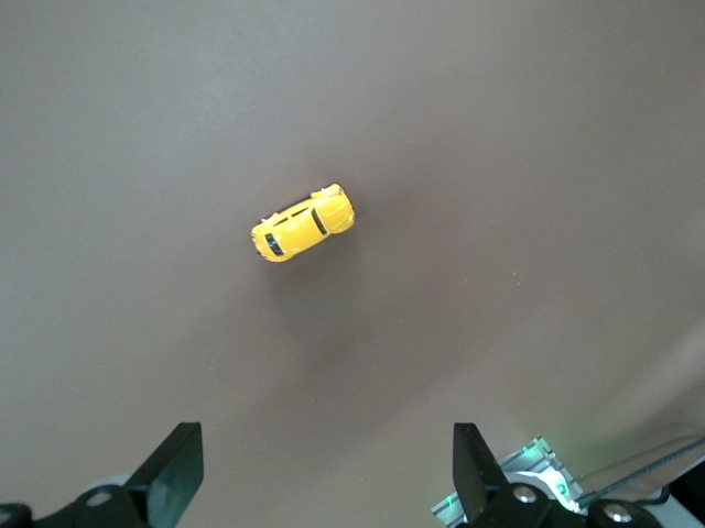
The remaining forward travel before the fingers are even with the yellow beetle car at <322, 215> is 11in.
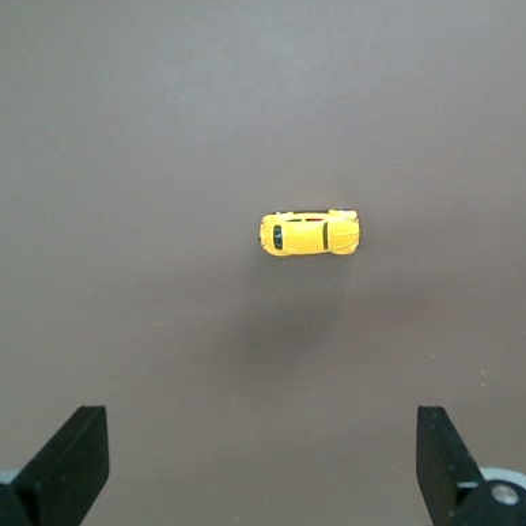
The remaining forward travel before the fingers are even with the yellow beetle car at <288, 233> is 15in.
